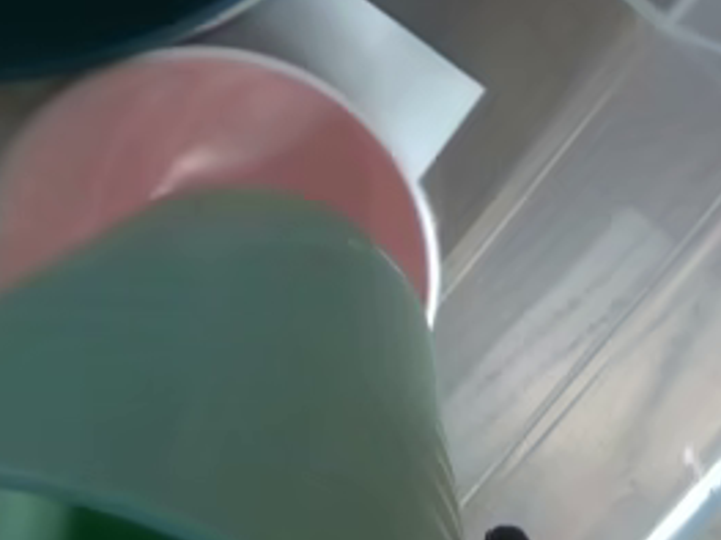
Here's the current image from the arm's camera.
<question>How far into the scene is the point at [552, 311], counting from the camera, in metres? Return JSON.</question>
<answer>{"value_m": 0.249}</answer>
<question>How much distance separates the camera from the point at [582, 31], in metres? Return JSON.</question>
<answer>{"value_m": 0.228}</answer>
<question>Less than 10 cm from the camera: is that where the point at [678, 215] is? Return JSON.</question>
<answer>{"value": false}</answer>
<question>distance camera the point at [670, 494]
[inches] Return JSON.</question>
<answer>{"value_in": 10.3}</answer>
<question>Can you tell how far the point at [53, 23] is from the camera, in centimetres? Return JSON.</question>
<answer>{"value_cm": 15.7}</answer>
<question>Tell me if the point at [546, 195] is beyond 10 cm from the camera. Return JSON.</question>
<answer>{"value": true}</answer>
